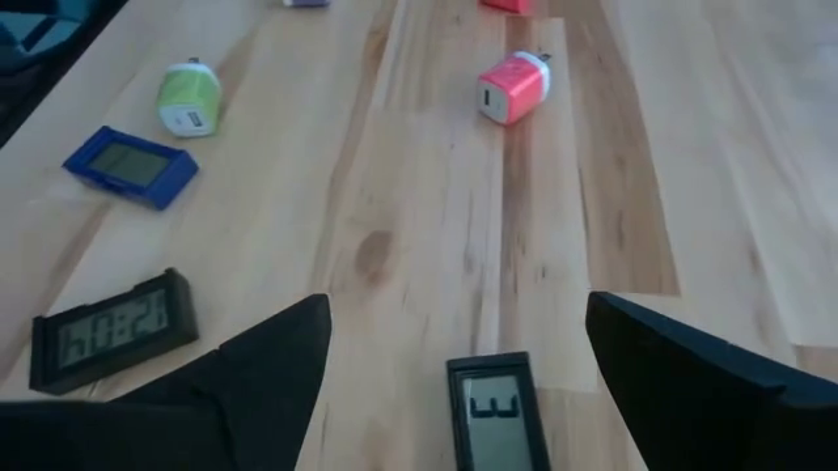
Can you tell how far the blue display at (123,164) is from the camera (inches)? 9.5 inches
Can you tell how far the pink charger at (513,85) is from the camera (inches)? 9.8 inches
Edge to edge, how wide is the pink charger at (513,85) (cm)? 3.3 centimetres
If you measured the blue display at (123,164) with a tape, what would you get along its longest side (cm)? 6.5 centimetres
